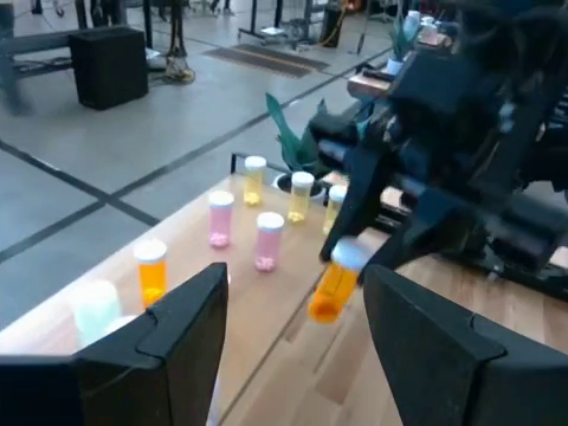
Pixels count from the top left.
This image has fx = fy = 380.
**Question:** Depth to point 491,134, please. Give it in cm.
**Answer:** 24.6 centimetres

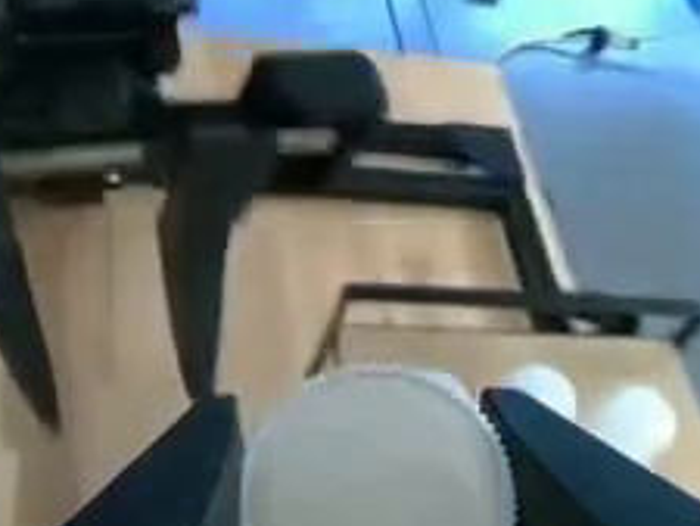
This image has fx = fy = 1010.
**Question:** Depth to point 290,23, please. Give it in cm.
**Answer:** 229.5 centimetres

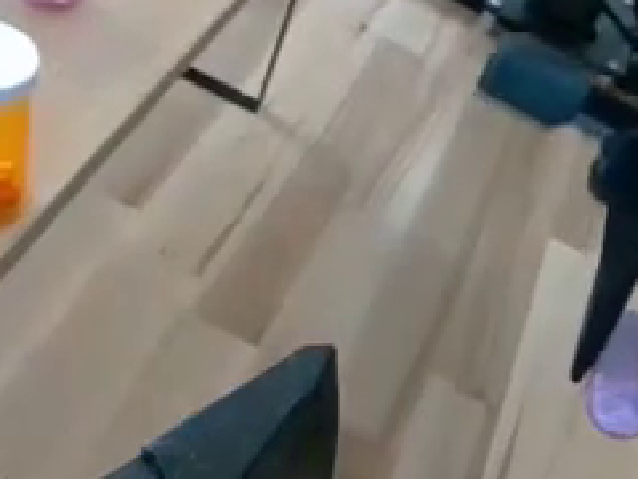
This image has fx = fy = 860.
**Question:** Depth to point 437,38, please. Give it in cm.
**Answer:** 66.2 centimetres

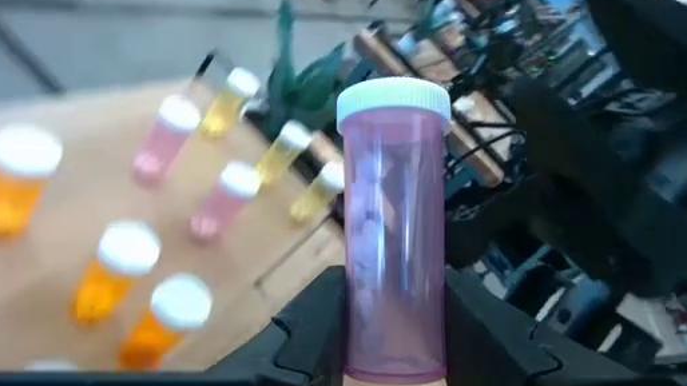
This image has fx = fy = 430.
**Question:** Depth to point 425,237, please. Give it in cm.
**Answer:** 9.9 centimetres

